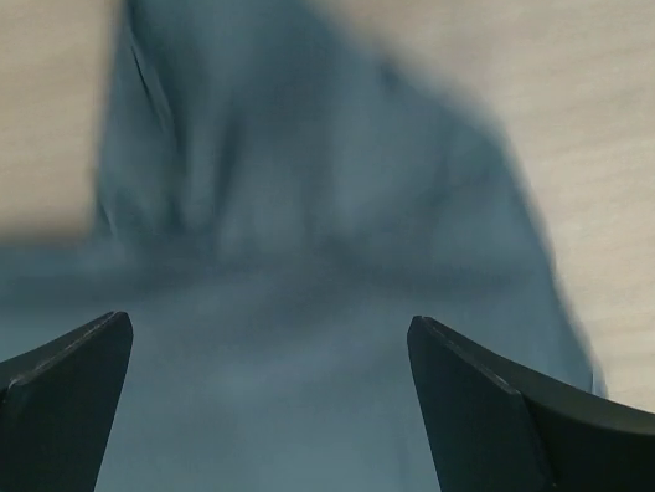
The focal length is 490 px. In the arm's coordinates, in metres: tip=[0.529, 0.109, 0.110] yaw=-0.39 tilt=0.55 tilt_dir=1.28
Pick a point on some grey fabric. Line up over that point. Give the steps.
Grey fabric: pixel (299, 201)
Where the gripper would land: (279, 247)
Error right in the image: about 0.009 m
Error up in the image: about 0.023 m
Image right, in the arm's axes = (cos(yaw), sin(yaw)) = (cos(-0.39), sin(-0.39)) = (0.925, -0.380)
Image up, in the arm's axes = (-sin(yaw), cos(yaw)) = (0.380, 0.925)
Move = error right * image right + error up * image up = 0.009 * (0.925, -0.380) + 0.023 * (0.380, 0.925) = (0.017, 0.018) m
Goal = tip + move = (0.529, 0.109) + (0.017, 0.018) = (0.546, 0.127) m
Length of the move = sqrt(0.017^2 + 0.018^2) = 0.025 m
Lined up before moving (within 0.02 m)? 0.025 >= 0.02, so no
